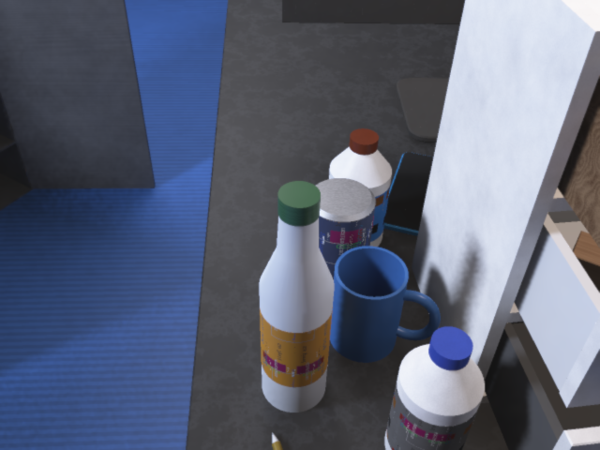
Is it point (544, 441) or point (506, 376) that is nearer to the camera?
point (544, 441)

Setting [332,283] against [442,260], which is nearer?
[332,283]

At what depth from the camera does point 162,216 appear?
1.708 m

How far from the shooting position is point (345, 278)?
619 mm

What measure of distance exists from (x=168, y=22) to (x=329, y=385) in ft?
7.556

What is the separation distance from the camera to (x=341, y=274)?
1.993 feet

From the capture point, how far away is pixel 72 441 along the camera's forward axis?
1.217 m

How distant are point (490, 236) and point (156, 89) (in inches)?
74.42

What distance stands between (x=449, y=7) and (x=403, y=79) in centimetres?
17.7

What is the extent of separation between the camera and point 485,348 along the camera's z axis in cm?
52.5

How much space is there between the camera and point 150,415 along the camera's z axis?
1261 mm

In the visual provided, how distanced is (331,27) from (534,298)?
82.5 centimetres

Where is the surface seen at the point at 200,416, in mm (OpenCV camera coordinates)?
(-90, 172, 568)

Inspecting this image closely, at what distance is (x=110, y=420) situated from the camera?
49.27 inches

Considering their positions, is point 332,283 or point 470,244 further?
point 470,244

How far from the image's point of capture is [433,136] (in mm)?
894

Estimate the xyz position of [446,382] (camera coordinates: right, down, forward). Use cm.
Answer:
(10.6, 11.4, 45.8)
